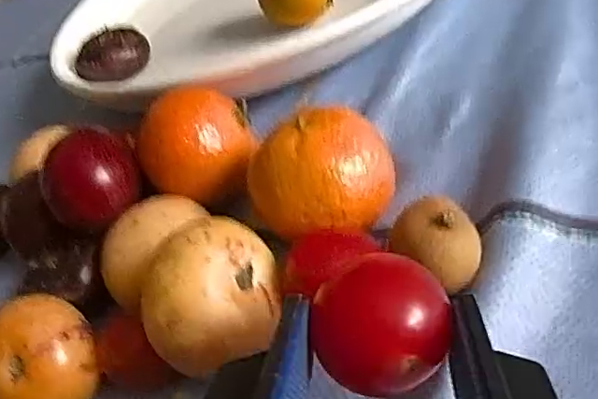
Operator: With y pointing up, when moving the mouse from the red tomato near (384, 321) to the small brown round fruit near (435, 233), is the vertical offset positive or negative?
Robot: positive
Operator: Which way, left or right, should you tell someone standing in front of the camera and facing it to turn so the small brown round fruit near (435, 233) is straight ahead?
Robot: left
